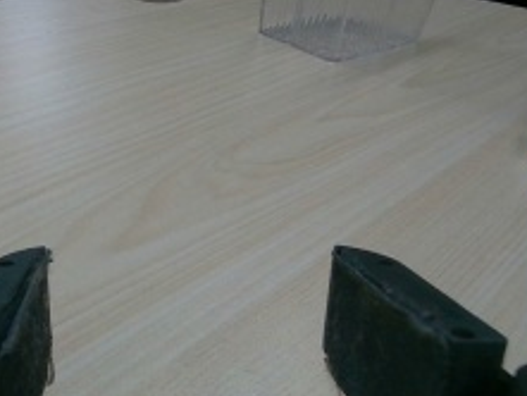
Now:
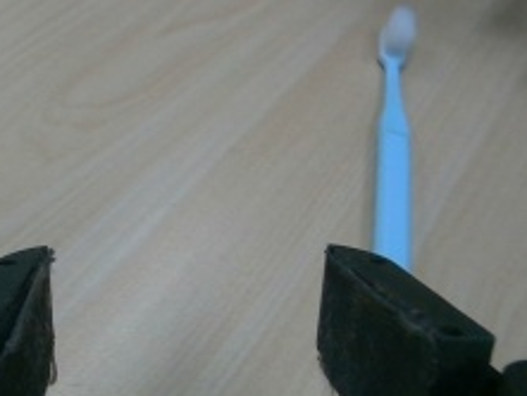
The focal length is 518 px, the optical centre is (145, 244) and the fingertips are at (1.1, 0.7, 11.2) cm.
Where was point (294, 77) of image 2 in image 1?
[448, 162]
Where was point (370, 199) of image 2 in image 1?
out of view
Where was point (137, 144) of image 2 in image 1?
[301, 193]
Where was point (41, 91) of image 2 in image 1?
[212, 148]
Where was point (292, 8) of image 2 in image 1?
[439, 114]
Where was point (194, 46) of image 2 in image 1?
[349, 131]
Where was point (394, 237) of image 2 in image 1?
out of view
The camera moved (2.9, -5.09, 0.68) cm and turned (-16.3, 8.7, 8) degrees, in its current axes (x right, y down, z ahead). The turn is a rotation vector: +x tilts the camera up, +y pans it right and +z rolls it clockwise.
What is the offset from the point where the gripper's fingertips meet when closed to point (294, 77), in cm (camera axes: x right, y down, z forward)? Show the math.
Same point in image 1: (448, 162)
Lens distortion: small
Without the rotation = (448, 162) rotated by (16.3, -8.7, -8) degrees = (349, -27)
Parallax in y = -27 − 77 = -104 px
Pixels from centre = -27 − 244 = -271 px
Depth = (focal length × move down − pixels from centre × move ahead) / parallax = (518 × (-5.09) − (-271) × 0.68) / (-104) = (-2636.62 − (-184.28)) / (-104) = -2452.34 / (-104) = 23.6 cm
Right of the camera = (x − centre x) × depth / focal length = (294 − 145) × 23.6 / 518 = 6.8 cm
Down from the camera = (y − centre y) × depth / focal length = (77 − 244) × 23.6 / 518 = -7.6 cm
From the fingertips = (right, down, depth) − fingertips = (6.8, -7.6, 23.6) − (1.1, 0.7, 11.2) = (5.7, -8.3, 12.4) cm
Would the fingertips close on that exact spot? no
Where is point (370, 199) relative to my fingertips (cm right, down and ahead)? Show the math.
Same point in image 1: out of view, so can't triangulate
Depth by eye ≈ 19.8 cm
Right of the camera = (x − centre x) × depth / focal length = (370 − 145) × 19.8 / 518 = 8.6 cm
Down from the camera = (y − centre y) × depth / focal length = (199 − 244) × 19.8 / 518 = -1.7 cm
From the fingertips = (right, down, depth) − fingertips = (8.6, -1.7, 19.8) − (1.1, 0.7, 11.2) = (7.5, -2.4, 8.6) cm
Would the fingertips close on that exact spot? no
